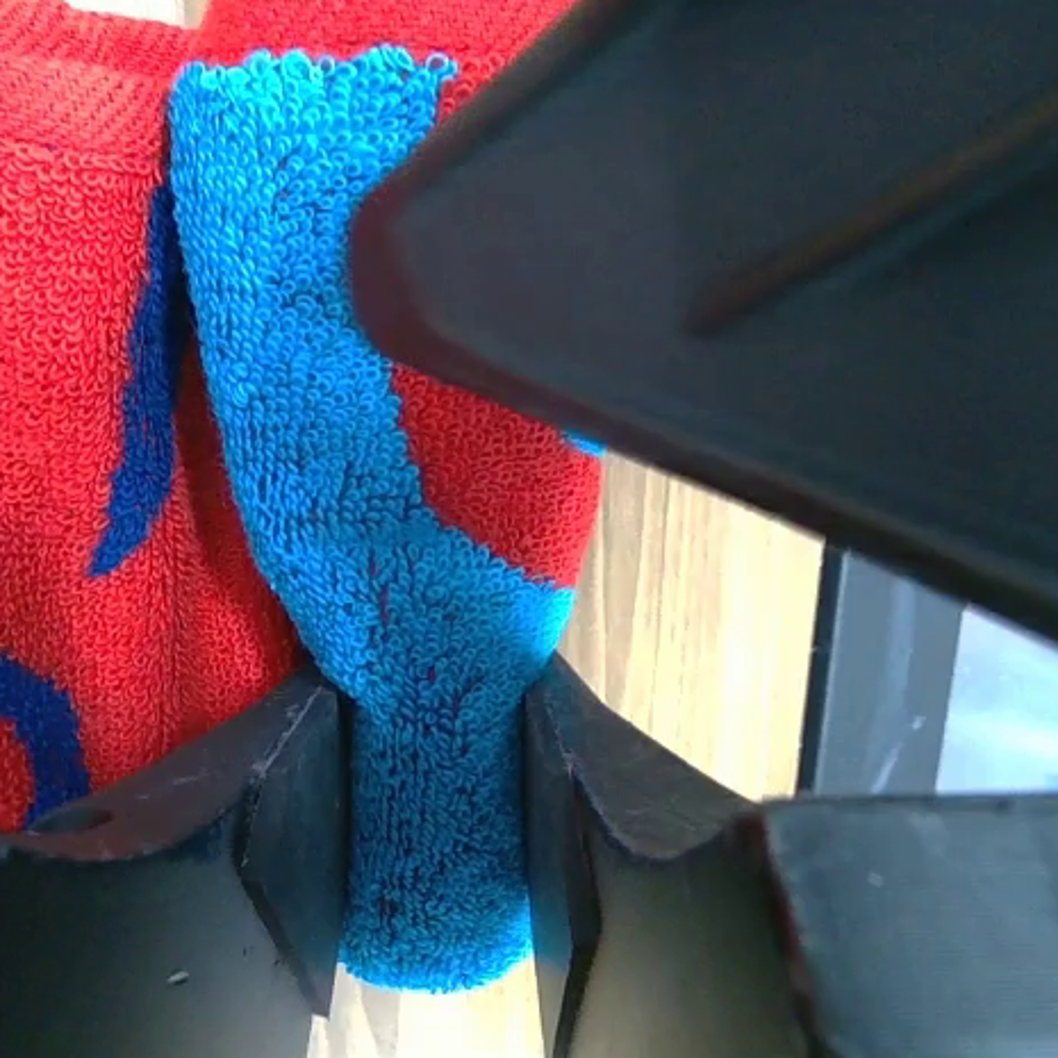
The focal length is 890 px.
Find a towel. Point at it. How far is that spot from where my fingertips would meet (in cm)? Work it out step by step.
Where the fingertips would meet: pixel (433, 649), depth: about 14.9 cm
Towel: pixel (419, 517), depth: about 10.8 cm
Ahead = object depth - fingertip depth = 10.8 - 14.9 = -4.1 cm
Right of the fingertips: about 0.0 cm
Down from the fingertips: about -2.0 cm
Total distance = sqrt(ahead^2 + right^2 + down^2) = sqrt((-4.1)^2 + 0.0^2 + (-2.0)^2) = 4.6 cm
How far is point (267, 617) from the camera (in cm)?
13.3
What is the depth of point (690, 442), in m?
0.063
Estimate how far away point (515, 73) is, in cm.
6.6
